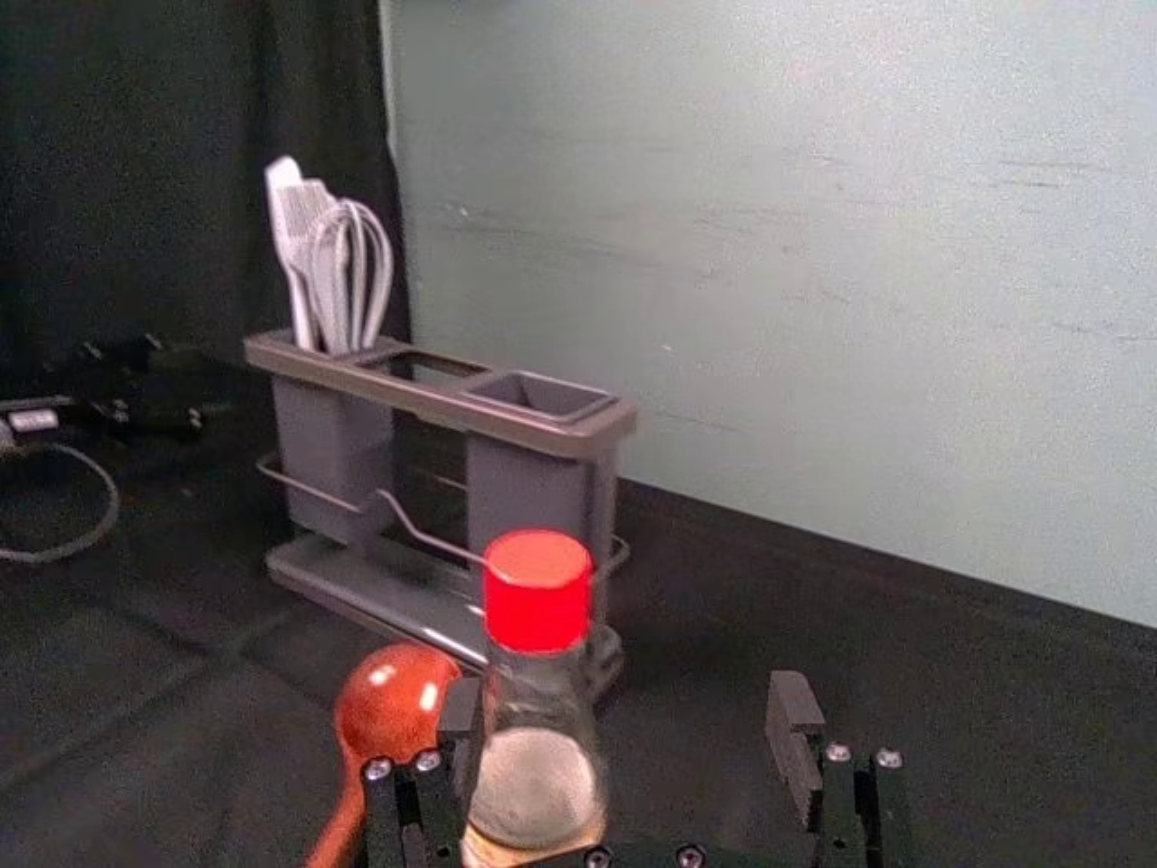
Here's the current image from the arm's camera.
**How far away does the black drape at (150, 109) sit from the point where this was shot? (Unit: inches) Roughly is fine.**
32 in.

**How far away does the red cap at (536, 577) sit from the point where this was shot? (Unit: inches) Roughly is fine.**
7 in.

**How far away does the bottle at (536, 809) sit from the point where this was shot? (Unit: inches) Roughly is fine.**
8 in.

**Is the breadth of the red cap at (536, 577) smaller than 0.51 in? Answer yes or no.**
No.

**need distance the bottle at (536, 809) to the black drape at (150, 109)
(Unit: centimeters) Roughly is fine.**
92 cm.

